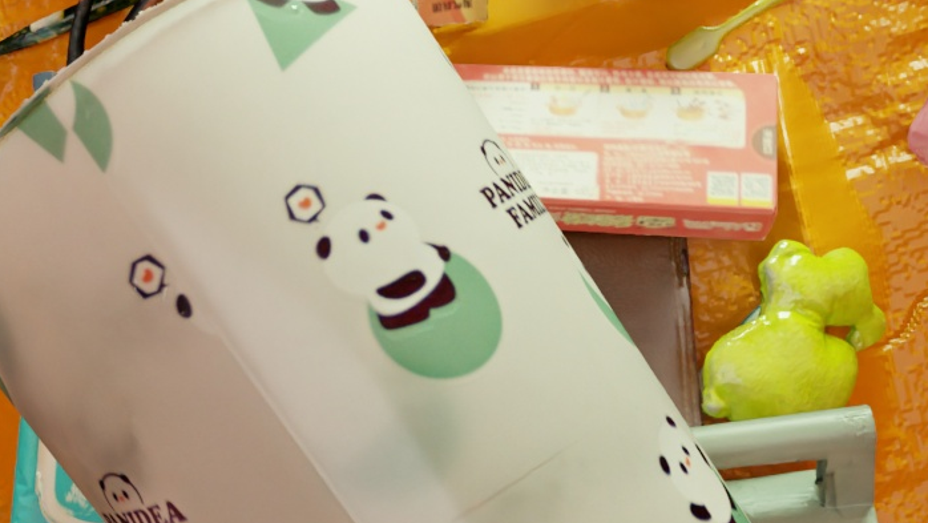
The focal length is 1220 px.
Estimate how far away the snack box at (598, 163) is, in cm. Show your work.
Endpoints: (460, 75), (779, 85)
True span: about 14.7 cm
Span in pixels = sqrt((779 - 460)^2 + (85 - 75)^2) = 319 px
Distance from the camera = focal length * true span / span in pixels = 1220 * 14.7 / 319 = 56.2 cm
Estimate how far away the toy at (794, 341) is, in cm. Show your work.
Endpoints: (720, 337), (883, 336)
True span: about 7.4 cm
Span in pixels = sqrt((883 - 720)^2 + (337 - 336)^2) = 163 px
Distance from the camera = focal length * true span / span in pixels = 1220 * 7.4 / 163 = 55.4 cm
